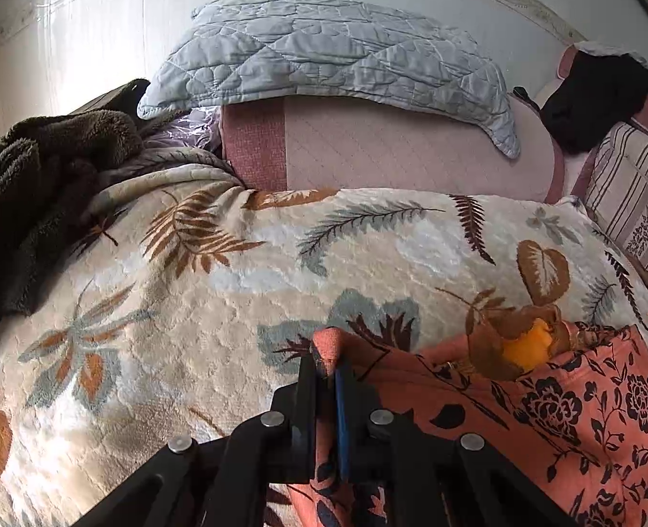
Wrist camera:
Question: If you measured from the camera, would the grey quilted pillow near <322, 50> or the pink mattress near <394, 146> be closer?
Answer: grey quilted pillow

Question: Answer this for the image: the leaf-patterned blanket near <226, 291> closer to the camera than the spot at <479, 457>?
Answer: no

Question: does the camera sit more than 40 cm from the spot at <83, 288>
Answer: no

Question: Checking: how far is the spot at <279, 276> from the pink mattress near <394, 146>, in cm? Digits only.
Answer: 30.3

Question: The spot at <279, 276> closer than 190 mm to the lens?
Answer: no

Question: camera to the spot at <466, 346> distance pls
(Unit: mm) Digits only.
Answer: 223

